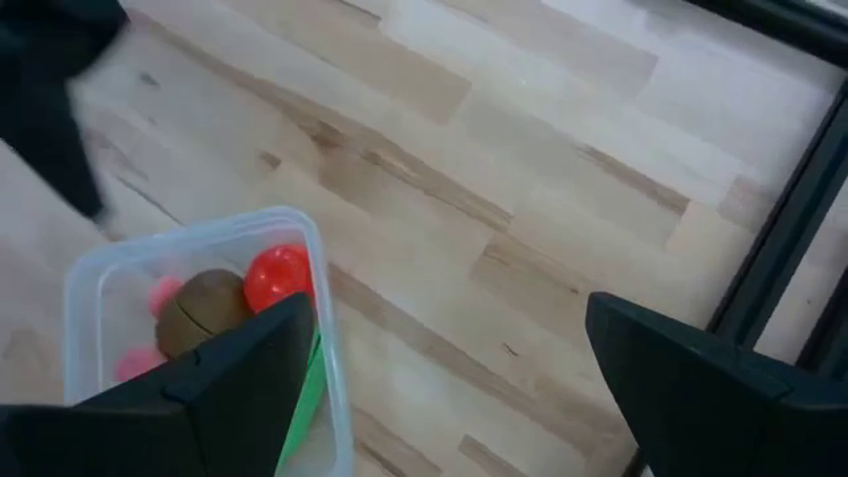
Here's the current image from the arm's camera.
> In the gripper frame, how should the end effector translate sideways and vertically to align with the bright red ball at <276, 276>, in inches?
left 4.2in, down 2.5in
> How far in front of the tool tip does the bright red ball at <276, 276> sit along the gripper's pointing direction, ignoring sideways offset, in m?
about 0.155m
